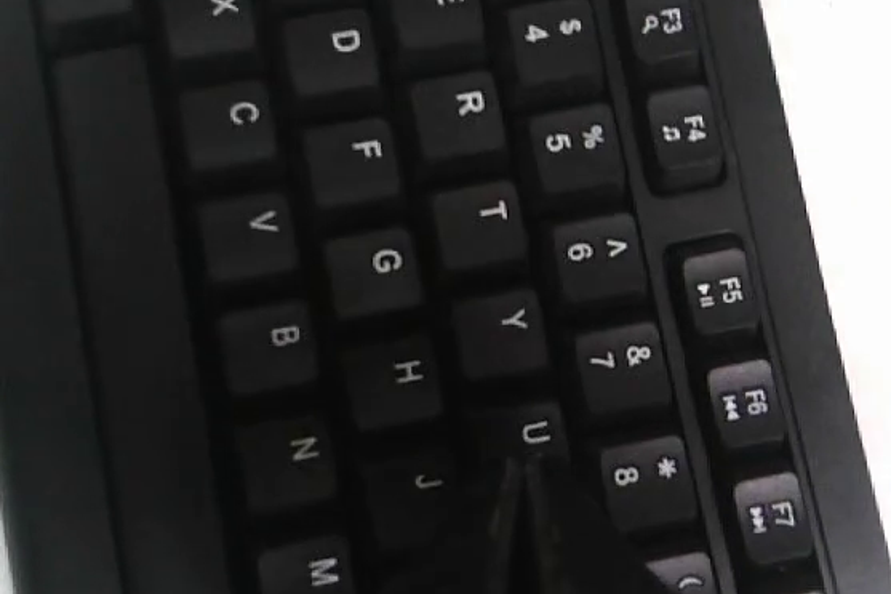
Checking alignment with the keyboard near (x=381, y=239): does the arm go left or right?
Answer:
left
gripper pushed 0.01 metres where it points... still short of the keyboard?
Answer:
yep
